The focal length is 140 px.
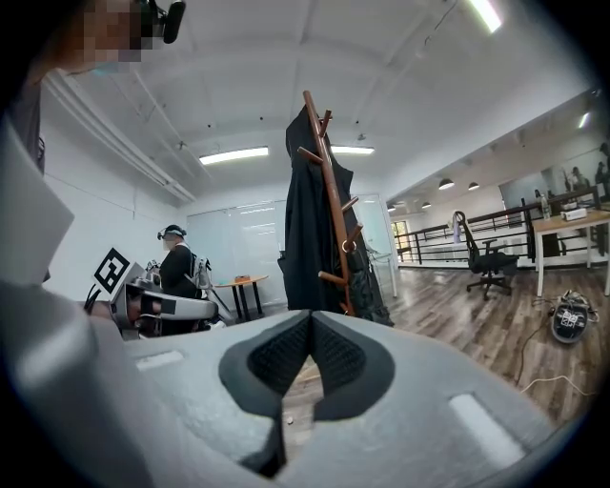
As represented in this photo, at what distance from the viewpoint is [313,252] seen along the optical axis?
473 mm

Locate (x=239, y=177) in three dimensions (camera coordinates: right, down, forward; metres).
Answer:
(-1.776, -1.660, 3.429)

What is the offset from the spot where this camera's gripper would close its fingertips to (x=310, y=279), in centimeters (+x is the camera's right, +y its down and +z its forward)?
(1.7, 7.5, 35.8)

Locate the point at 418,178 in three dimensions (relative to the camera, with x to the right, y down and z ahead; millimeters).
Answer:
(2874, -1600, 3010)

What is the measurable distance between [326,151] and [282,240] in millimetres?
3055

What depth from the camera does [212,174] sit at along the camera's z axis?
3.06 m

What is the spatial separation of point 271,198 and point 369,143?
3.07 meters

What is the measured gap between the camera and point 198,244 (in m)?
3.06

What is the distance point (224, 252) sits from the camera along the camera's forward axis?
315.3 centimetres

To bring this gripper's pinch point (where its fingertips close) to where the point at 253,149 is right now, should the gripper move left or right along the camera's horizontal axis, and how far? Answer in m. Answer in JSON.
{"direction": "left", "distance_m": 0.960}

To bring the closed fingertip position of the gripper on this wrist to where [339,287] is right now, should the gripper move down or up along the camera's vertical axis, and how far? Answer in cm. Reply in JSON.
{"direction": "down", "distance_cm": 9.6}

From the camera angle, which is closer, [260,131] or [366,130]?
[260,131]

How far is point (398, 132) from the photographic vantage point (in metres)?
2.96

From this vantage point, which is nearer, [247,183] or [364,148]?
[364,148]

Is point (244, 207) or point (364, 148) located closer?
point (364, 148)

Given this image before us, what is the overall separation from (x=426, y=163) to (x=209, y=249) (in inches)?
222.50

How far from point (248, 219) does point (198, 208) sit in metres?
1.40

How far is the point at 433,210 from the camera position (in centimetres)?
334.1

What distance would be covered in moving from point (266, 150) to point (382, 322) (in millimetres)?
2927

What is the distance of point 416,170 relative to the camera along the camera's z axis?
2987 mm

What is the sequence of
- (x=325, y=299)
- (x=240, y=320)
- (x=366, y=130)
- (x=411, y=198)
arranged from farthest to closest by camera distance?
(x=411, y=198)
(x=366, y=130)
(x=240, y=320)
(x=325, y=299)

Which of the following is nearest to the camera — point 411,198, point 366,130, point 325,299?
point 325,299

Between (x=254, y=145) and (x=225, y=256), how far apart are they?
2737 millimetres

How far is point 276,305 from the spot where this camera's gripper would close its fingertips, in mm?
3378

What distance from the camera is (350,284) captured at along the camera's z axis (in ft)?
1.19

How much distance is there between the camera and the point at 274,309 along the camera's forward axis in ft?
9.51

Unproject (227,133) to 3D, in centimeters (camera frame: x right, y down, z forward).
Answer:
(-174.8, -234.1, 249.9)
